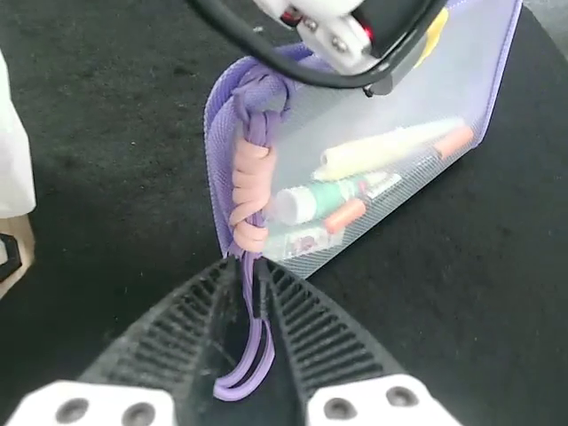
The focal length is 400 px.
camera range to the spot at pixel 161,286 - 21.2 cm
farther item, the spot at pixel 360,237 vs the spot at pixel 105,370 - The spot at pixel 360,237
z offset the spot at pixel 469,389 from the spot at pixel 321,358 - 14.4 cm
